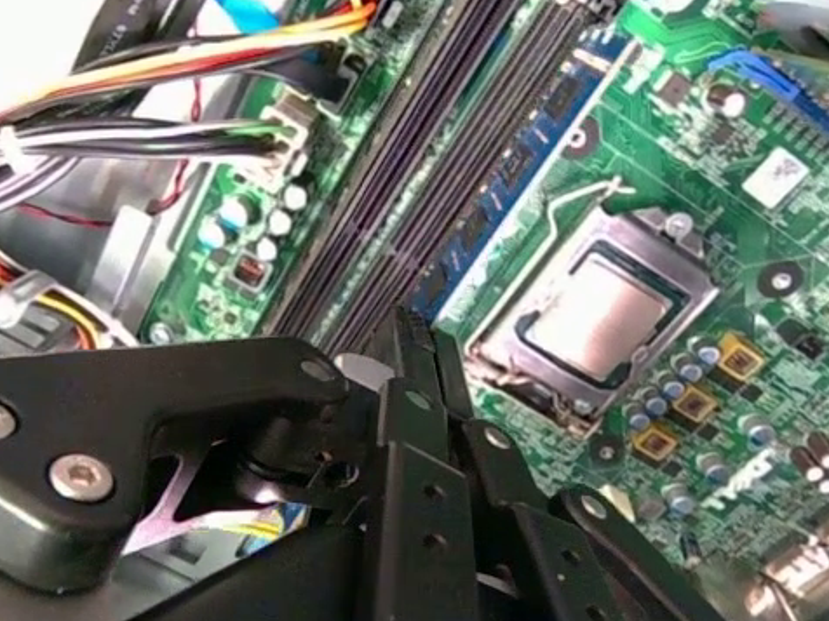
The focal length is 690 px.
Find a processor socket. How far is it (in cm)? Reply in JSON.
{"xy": [599, 305], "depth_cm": 20.3}
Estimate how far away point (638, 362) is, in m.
0.211
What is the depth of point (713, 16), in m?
0.165
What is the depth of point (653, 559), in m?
0.116
